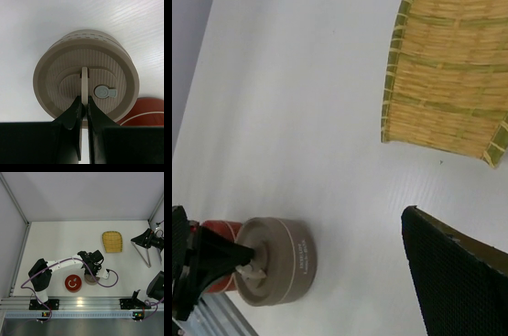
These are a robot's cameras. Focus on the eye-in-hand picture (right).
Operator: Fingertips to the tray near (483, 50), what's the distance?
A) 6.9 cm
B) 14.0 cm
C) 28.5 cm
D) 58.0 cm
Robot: C
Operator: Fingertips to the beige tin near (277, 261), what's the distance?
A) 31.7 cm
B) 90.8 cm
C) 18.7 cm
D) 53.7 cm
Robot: A
